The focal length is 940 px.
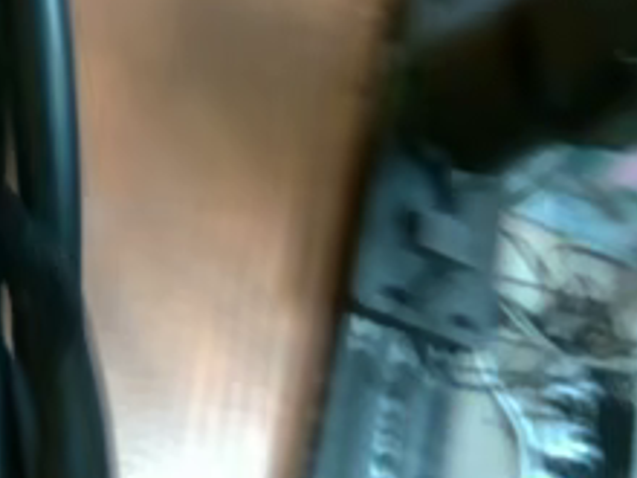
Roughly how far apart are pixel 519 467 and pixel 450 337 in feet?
3.953

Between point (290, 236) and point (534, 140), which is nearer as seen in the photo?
point (534, 140)

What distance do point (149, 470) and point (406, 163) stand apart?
16.9 cm

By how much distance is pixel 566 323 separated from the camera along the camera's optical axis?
166.7cm

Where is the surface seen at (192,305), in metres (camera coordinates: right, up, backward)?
(-0.050, -0.026, -0.372)

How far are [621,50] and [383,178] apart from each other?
114 millimetres

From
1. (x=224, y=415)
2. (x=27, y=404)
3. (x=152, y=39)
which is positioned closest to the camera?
(x=27, y=404)

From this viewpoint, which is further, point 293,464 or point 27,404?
point 293,464

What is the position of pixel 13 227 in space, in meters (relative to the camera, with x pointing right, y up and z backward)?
(-0.028, 0.001, -0.085)

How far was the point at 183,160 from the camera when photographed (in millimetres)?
388

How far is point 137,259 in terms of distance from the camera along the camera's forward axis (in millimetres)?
364

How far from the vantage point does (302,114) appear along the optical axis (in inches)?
16.79

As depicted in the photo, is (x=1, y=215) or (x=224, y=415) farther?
(x=224, y=415)

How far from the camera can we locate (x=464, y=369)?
413 mm

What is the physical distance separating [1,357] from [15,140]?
0.021 meters

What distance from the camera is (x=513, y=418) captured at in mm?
1561

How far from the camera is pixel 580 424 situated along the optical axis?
1.633 metres

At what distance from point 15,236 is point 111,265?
0.277 m

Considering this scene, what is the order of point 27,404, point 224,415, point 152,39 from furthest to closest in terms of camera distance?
point 152,39 > point 224,415 > point 27,404

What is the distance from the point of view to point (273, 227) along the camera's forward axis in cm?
40.3

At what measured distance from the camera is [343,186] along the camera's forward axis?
42.8cm

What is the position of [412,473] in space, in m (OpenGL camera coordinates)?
(0.036, -0.094, -0.387)

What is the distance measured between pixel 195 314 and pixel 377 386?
3.13 inches
